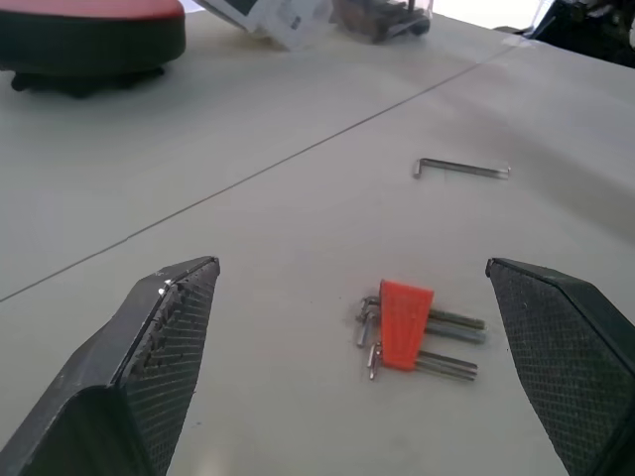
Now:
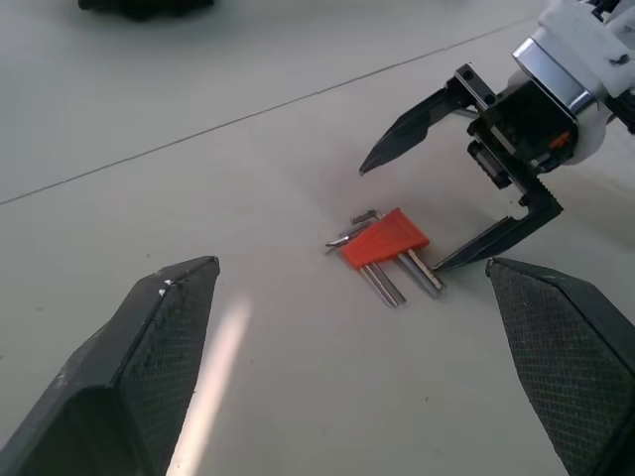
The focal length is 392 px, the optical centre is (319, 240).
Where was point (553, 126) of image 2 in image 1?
moved
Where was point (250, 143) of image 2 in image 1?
[214, 230]
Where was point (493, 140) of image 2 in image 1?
moved
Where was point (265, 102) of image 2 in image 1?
[227, 177]
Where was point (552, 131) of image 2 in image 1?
moved
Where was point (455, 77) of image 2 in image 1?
moved
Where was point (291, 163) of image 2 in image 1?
[264, 250]
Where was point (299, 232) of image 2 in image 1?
[282, 342]
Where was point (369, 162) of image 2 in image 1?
moved
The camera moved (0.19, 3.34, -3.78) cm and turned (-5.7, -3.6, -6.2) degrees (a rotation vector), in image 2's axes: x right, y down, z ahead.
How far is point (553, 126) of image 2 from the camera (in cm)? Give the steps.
In image 1: it moved, so can't triangulate
Estimated depth ≈ 19.4 cm
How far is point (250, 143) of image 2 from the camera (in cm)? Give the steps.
In image 1: (214, 230)
Lens distortion: small
With the camera's turn undone = (214, 230) rotated by (5.7, 3.6, 6.2) degrees = (243, 181)
Disparity in y = 181 - 143 = 38 px
Pixels from centre = 181 - 240 = -59 px
Depth = (focal length · move down - pixels from centre · move ahead) / disparity = (392 · 3.34 - (-59) · (-3.78)) / 38 = (1309.28 - 223.02) / 38 = 1086.26 / 38 = 28.6 cm
